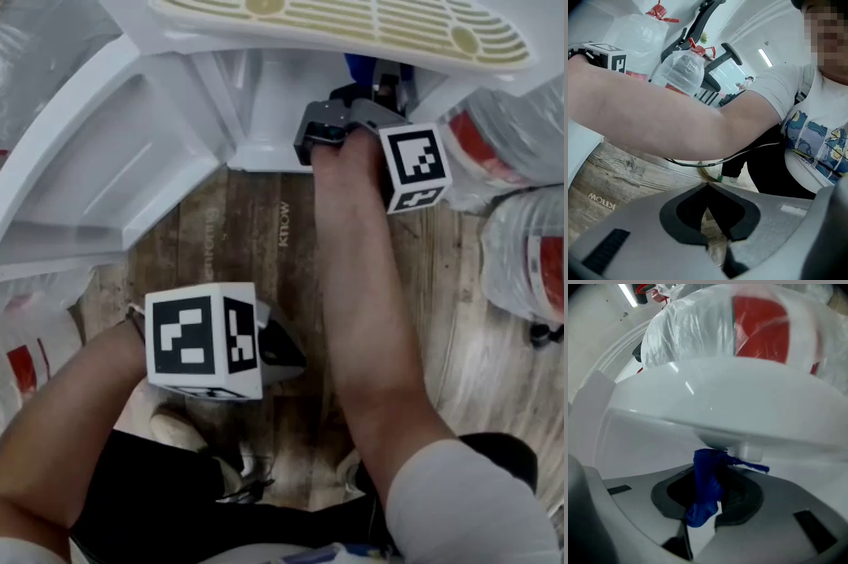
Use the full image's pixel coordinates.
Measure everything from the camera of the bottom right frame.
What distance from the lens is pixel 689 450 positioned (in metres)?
0.19

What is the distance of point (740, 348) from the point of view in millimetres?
60

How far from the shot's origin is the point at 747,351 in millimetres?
60

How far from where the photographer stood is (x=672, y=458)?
7.57 inches

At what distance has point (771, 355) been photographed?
5.4 cm

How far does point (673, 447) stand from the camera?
0.20m

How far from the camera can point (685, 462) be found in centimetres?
18.5

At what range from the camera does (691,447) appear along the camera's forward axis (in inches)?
7.68
